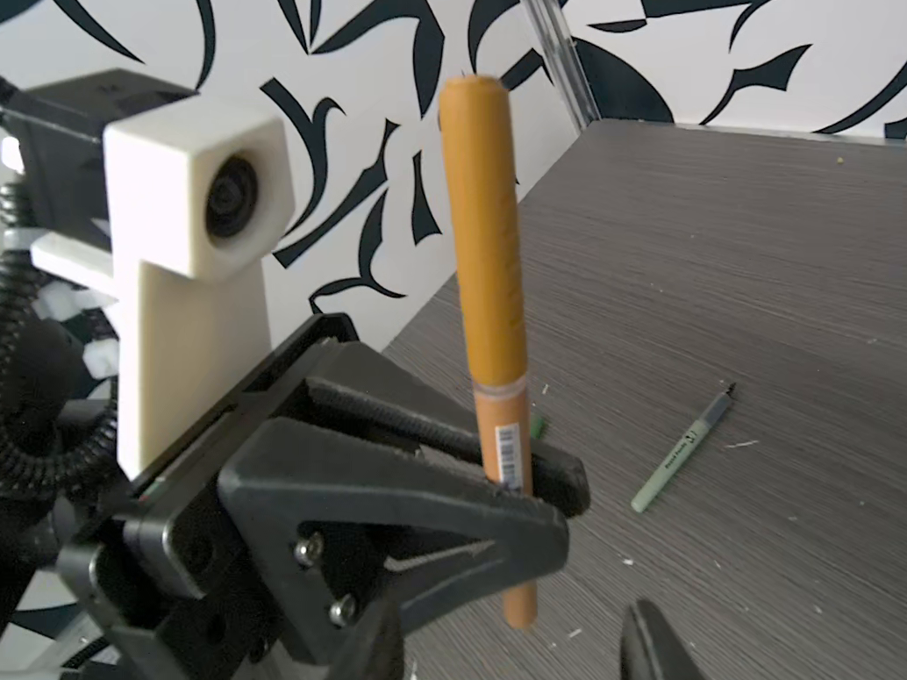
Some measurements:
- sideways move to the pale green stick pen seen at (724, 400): Right: 16.8 cm.
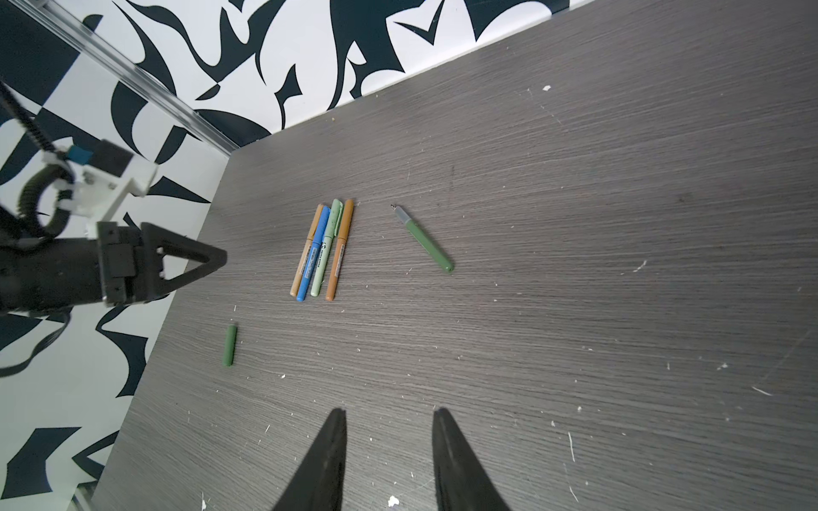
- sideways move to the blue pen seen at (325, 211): Left: 9.5 cm.
